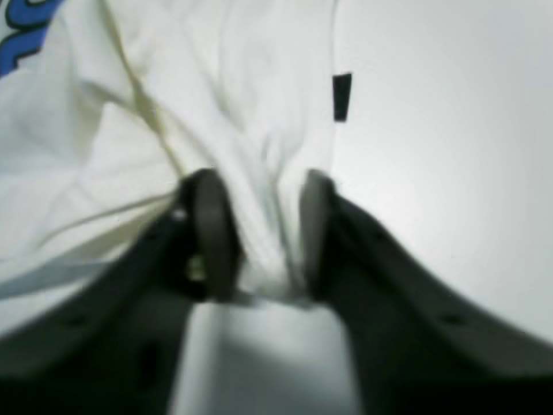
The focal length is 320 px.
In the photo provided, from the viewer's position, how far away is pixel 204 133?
0.11 meters

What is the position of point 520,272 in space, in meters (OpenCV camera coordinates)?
(0.077, 0.021, 0.101)

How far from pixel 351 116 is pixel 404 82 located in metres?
0.02

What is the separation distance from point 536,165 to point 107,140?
0.15m

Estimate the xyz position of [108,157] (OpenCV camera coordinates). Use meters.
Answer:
(-0.063, -0.019, 0.117)

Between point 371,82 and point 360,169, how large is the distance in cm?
3.3

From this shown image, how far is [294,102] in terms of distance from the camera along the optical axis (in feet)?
0.37

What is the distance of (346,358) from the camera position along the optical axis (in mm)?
113

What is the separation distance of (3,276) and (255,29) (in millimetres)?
146

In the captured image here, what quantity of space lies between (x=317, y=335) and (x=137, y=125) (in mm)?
103

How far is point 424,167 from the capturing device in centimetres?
11.1

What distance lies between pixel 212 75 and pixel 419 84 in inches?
2.97

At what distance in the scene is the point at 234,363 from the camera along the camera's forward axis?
0.12 meters

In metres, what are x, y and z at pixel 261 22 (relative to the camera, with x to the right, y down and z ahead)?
(-0.006, -0.071, 0.120)

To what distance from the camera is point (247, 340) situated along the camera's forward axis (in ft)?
0.41

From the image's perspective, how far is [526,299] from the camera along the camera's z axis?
0.10 m

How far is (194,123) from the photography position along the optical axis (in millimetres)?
109

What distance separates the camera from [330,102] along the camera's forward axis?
0.11m
